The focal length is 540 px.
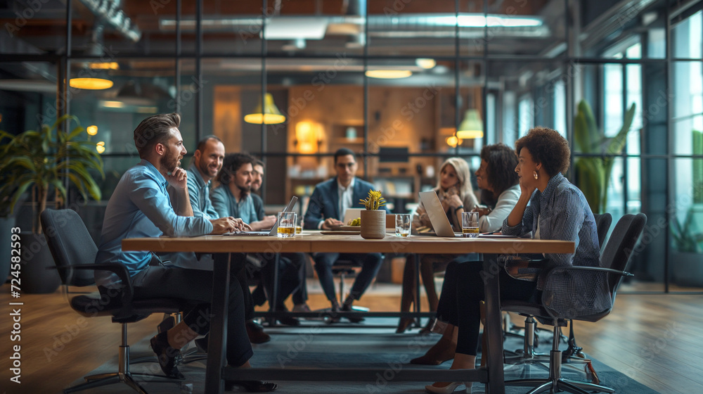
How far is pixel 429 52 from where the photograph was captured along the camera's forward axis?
29.9 feet

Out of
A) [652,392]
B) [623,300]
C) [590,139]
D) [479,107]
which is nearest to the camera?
[652,392]

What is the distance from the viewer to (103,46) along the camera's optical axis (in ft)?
27.7

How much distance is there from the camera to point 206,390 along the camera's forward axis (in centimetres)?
198

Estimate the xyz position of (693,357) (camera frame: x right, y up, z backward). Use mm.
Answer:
(1983, -931, -3156)

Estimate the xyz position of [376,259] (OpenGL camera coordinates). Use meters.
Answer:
(0.18, -0.45, -3.94)

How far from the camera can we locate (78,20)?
295 inches

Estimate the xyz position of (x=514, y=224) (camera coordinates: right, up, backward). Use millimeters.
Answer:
(777, -132, -2588)

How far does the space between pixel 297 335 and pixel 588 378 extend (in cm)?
187

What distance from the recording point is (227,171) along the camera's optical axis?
371 centimetres

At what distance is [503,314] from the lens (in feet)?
12.0

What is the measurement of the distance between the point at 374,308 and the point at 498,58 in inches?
110

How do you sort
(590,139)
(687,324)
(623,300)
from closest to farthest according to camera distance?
1. (687,324)
2. (623,300)
3. (590,139)

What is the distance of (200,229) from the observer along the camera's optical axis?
208cm

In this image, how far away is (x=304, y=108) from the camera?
10055 millimetres

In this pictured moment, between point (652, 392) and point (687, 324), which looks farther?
point (687, 324)

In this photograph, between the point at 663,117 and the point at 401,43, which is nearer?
the point at 663,117

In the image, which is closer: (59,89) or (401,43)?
(59,89)

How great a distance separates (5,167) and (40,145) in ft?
1.26

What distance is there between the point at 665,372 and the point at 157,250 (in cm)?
263

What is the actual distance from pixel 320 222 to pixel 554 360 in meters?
2.13

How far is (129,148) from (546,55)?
21.1ft

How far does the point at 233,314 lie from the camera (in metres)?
2.19
